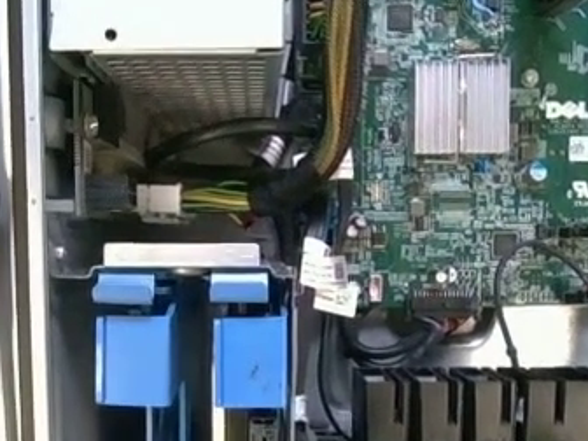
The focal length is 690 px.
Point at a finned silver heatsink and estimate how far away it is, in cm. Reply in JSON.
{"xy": [461, 95], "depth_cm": 31.8}
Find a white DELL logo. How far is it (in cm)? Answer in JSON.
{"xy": [557, 111], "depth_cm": 32.4}
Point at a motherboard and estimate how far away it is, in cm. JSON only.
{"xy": [557, 7], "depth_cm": 28.2}
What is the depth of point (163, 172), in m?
0.26
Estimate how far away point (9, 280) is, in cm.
35.5
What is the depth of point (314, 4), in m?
0.30
